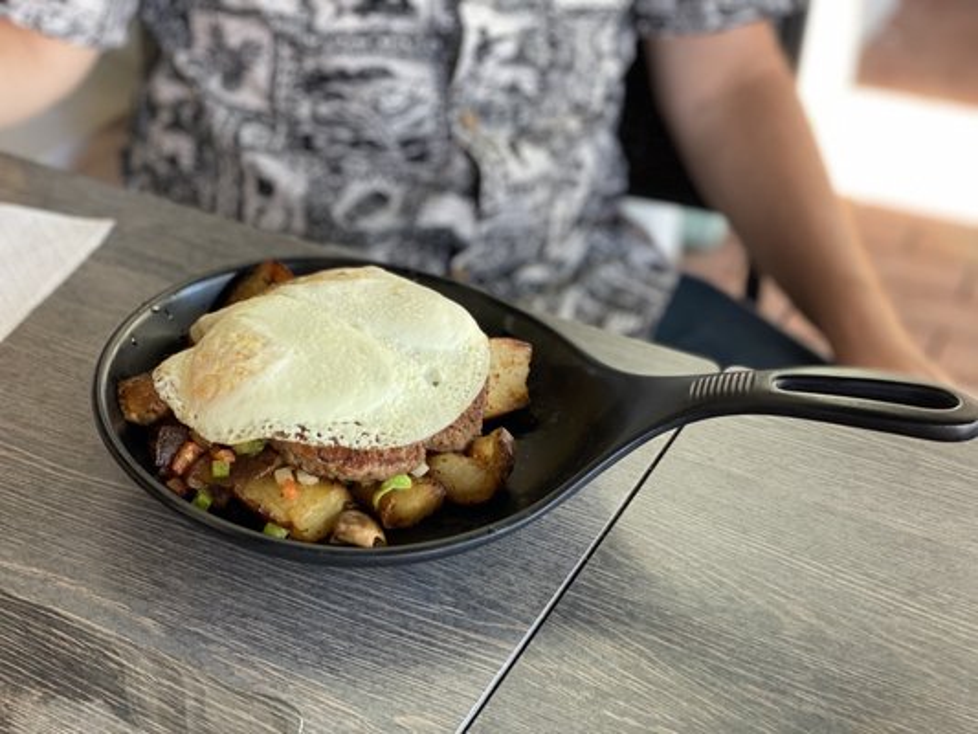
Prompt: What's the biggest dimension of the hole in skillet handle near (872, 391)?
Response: Roughly 71 mm.

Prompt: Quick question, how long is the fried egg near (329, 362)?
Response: It comes to about 128 mm.

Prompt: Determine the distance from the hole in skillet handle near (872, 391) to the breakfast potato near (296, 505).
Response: 223 mm

